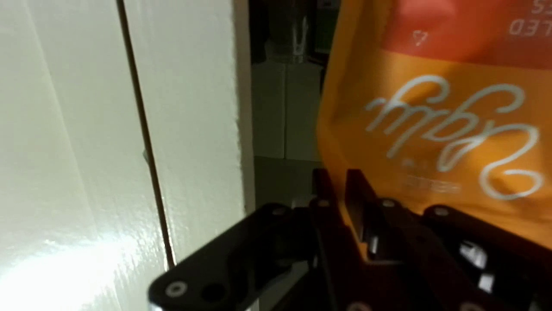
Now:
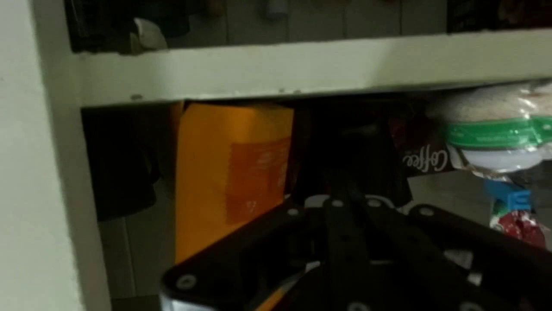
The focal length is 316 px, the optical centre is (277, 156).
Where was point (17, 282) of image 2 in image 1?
[181, 64]
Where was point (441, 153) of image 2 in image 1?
out of view
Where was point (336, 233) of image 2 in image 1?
on the gripper
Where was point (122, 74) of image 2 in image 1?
out of view
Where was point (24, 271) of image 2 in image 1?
[188, 53]
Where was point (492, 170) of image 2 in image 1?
out of view
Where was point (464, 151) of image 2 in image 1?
out of view
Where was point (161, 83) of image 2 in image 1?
out of view
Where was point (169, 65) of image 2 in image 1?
out of view
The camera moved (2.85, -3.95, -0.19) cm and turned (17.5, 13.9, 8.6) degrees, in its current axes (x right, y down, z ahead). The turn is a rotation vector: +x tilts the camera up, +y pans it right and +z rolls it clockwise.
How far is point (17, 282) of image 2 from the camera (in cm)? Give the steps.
In image 1: (181, 64)
Lens distortion: small
Corrected for the turn = (181, 64) rotated by (-17.5, -13.9, -8.6) degrees = (87, 181)
Disparity in y = 181 − 282 = -101 px
Pixels from centre = 181 − 156 = 25 px
Depth = (focal length × move down − pixels from centre × move ahead) / disparity = (316 × (-3.95) − 25 × (-0.19)) / (-101) = (-1248.2 − (-4.75)) / (-101) = -1243.45 / (-101) = 12.3 cm
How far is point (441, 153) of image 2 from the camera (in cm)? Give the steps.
In image 1: out of view, so can't triangulate
Estimated depth ≈ 33.4 cm
